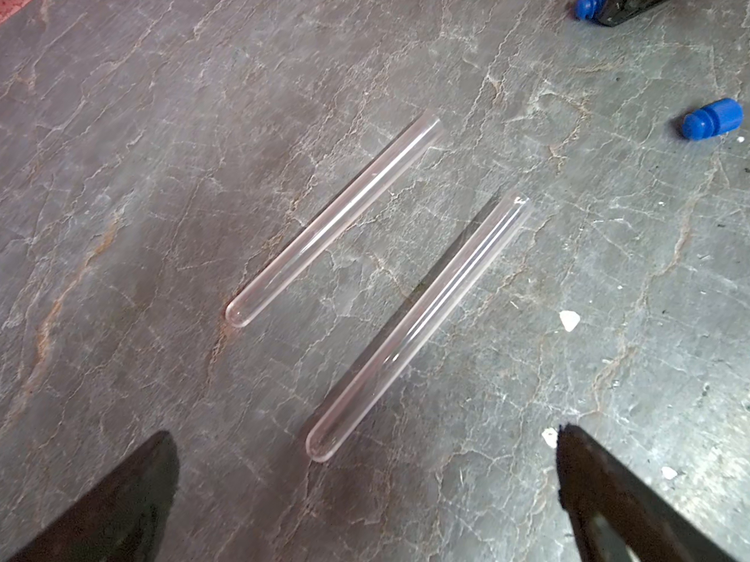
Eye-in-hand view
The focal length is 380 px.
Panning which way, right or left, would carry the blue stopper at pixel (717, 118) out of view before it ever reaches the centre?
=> Left.
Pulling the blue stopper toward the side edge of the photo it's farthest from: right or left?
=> Left.
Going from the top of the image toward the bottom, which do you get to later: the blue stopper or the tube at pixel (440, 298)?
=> The tube.
